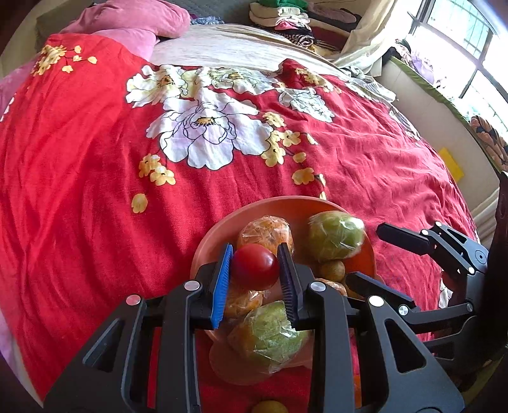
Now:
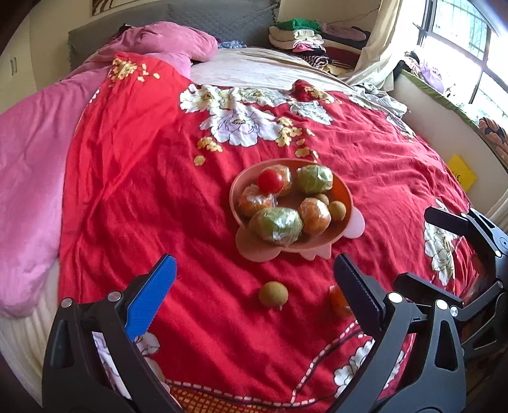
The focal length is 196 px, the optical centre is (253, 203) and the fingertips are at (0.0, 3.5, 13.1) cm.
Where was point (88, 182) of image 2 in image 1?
[7, 247]
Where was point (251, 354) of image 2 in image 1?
out of view
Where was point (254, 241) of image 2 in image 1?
[239, 364]
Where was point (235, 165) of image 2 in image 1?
[197, 209]
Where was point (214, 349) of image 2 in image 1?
out of view
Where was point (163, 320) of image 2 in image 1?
out of view
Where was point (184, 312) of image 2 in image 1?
out of view
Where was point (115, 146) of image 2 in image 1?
[28, 185]
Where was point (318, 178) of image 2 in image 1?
[341, 245]
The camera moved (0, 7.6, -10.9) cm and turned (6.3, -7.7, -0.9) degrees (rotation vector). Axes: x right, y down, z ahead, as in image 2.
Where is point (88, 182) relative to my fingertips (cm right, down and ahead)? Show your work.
Same point in image 1: (7, 247)
Lens distortion: too large to triangulate
Estimated depth ≈ 19.2 cm
Right of the camera ≈ -22.2 cm
Down from the camera ≈ -2.8 cm
From the fingertips = (right, down, depth) - fingertips = (-22.2, -2.8, 19.2) - (0.0, 3.5, 13.1) = (-22.2, -6.3, 6.1) cm
Is that point where the fingertips would close? no
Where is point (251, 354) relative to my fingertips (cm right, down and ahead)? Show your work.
Same point in image 1: out of view, so can't triangulate
Estimated depth ≈ 13.0 cm
Right of the camera ≈ -0.2 cm
Down from the camera ≈ 12.9 cm
From the fingertips = (right, down, depth) - fingertips = (-0.2, 12.9, 13.0) - (0.0, 3.5, 13.1) = (-0.2, 9.4, -0.1) cm
Is that point where the fingertips would close? no
